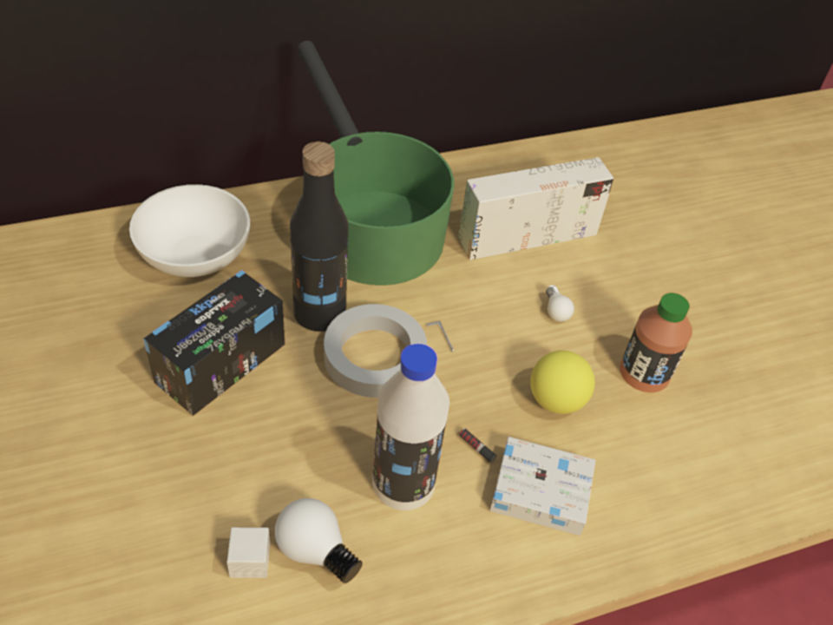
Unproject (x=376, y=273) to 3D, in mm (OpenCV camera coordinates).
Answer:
(-47, -45, 1049)

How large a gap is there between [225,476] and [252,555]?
0.11 metres

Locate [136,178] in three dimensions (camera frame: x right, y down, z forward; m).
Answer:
(-0.411, -0.197, 1.327)

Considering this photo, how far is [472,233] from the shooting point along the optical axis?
1076 millimetres

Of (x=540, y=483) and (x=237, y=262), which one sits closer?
(x=540, y=483)

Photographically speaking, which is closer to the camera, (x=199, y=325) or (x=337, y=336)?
(x=199, y=325)

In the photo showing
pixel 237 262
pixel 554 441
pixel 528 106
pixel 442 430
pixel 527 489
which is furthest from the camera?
pixel 528 106

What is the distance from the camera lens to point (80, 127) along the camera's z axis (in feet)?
4.05

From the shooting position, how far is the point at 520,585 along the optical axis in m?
0.83

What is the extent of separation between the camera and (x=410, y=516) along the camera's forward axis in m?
0.87

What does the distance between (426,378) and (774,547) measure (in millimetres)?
404

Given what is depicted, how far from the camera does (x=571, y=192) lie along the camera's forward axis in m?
1.07

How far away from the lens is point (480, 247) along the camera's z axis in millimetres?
1092

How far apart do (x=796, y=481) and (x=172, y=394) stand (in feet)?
2.13

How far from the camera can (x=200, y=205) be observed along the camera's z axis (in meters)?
1.09

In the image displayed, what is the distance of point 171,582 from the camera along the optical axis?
80.8 cm

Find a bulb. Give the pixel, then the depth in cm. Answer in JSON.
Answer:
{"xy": [559, 305], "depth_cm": 102.8}

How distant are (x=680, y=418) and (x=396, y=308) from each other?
1.087 feet

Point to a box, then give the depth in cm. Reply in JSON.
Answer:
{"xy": [544, 486], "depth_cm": 87.2}
